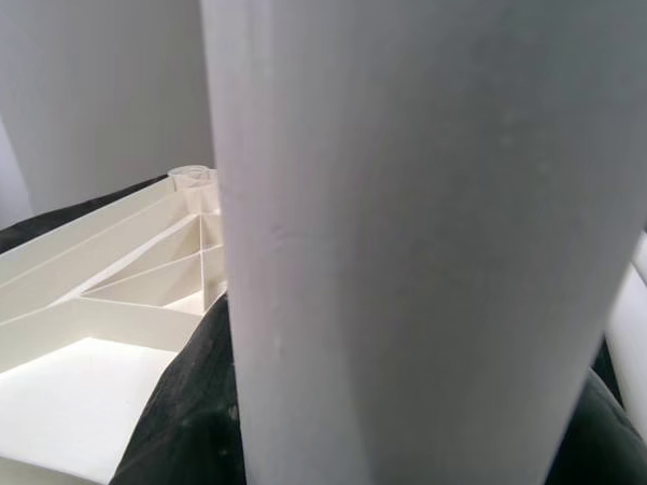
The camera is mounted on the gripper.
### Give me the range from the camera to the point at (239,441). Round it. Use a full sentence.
The point at (239,441) lies at roughly 6 cm from the camera.

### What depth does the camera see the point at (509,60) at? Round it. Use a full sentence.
The distance between the lens and the point at (509,60) is 4 cm.

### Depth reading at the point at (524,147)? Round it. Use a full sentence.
Measured from the camera, the point at (524,147) is 5 cm away.

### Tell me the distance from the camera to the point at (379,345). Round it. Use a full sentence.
As far as I can tell, the point at (379,345) is 5 cm from the camera.

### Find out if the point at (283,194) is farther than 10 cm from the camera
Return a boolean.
False

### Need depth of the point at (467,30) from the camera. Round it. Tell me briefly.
The depth of the point at (467,30) is 4 cm.

